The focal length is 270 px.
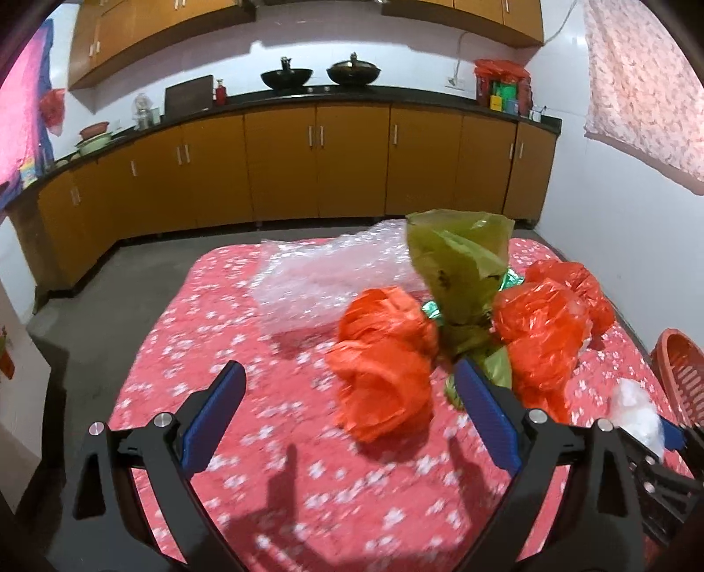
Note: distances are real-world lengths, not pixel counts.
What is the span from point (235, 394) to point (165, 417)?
3.8cm

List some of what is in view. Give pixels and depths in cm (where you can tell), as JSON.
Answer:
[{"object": "red flowered cloth", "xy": [273, 386], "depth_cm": 18.2}, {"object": "orange bag", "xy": [383, 373], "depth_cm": 11.7}, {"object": "green bag", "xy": [456, 264]}]

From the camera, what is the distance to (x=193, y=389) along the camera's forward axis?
0.173 m

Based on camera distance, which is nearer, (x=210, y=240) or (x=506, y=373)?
(x=506, y=373)

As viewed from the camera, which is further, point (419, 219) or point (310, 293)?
point (310, 293)

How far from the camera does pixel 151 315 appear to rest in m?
0.958

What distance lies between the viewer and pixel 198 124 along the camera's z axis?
1083mm

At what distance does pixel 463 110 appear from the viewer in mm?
1159

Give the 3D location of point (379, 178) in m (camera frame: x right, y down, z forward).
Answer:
(0.147, -0.582, 1.394)

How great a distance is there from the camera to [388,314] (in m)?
0.160

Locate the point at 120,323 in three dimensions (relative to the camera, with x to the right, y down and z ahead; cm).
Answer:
(-107.6, 17.6, 90.5)

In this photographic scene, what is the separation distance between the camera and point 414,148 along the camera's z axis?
51.01 inches

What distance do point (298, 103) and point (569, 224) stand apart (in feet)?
5.687

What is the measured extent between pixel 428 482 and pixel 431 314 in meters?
0.137

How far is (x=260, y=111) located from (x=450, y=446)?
4.852 feet

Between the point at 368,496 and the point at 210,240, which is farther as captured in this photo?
the point at 210,240

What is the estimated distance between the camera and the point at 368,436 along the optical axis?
0.406 ft

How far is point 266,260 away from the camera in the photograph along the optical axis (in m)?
0.228
